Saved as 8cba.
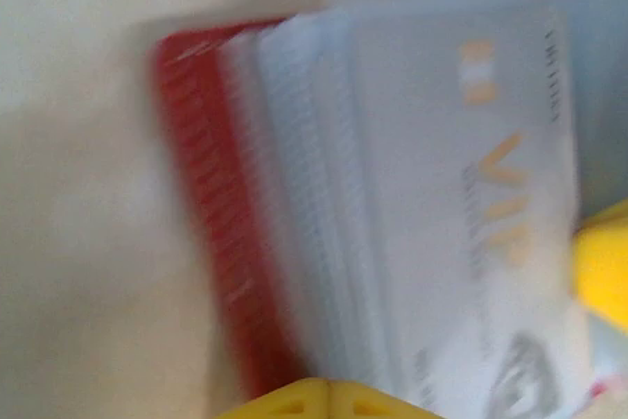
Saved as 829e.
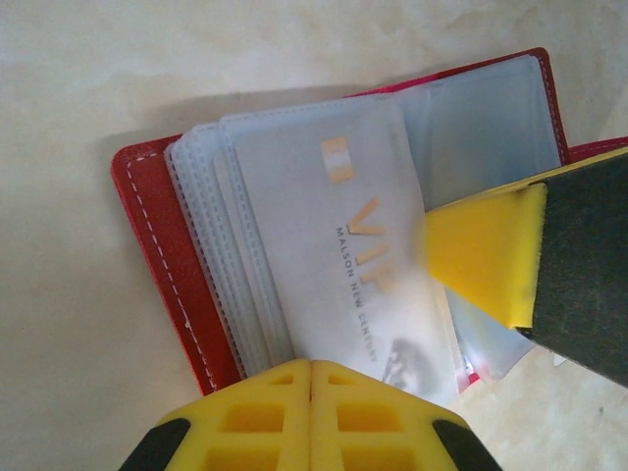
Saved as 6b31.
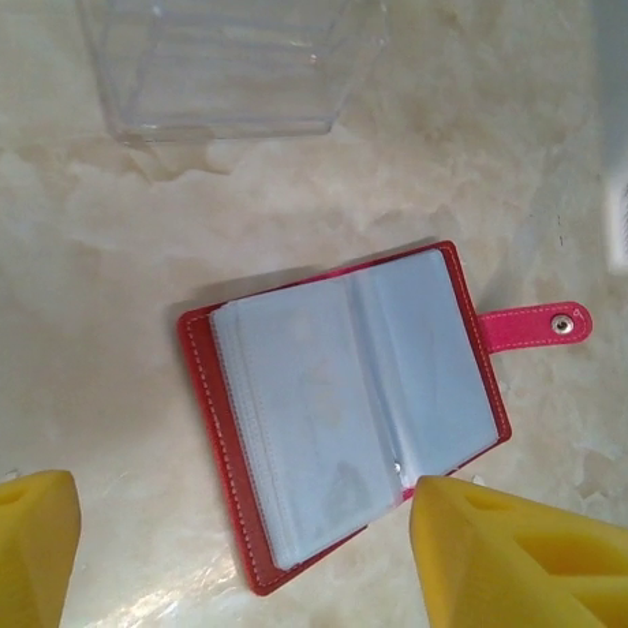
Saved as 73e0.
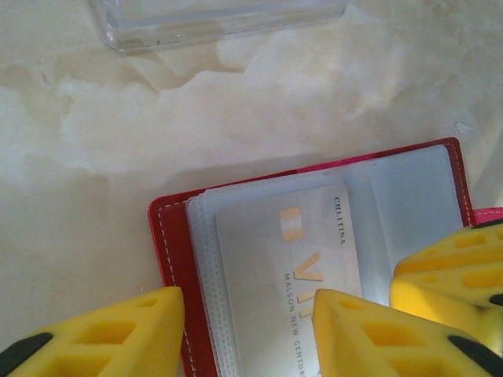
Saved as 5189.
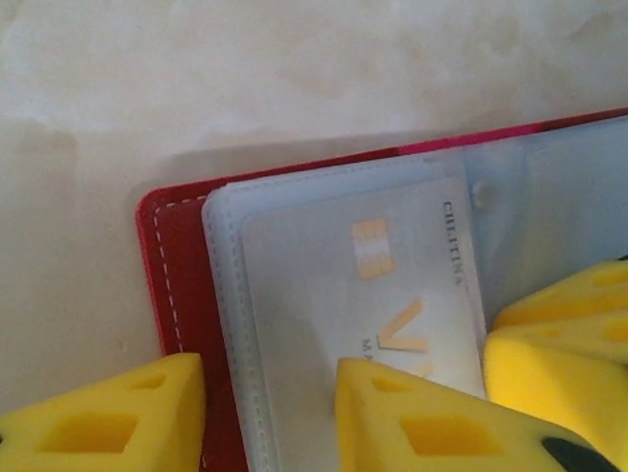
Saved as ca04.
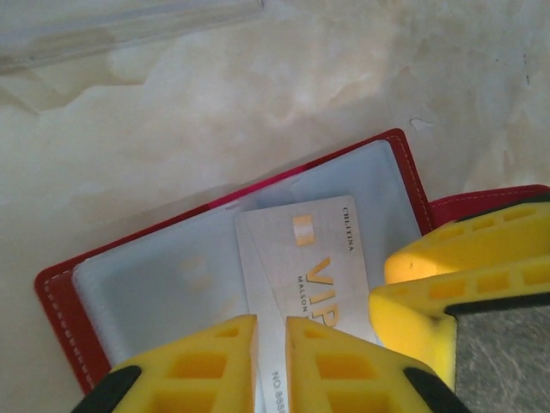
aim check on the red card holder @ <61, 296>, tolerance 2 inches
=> No
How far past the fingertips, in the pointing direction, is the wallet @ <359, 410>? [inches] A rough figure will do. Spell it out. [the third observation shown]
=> Four inches
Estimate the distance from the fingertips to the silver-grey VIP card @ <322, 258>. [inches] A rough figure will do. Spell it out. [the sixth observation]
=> Two inches
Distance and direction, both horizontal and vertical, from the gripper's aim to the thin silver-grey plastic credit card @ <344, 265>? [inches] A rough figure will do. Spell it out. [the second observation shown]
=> Right by zero inches, up by one inch
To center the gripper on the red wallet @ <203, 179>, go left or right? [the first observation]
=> Left
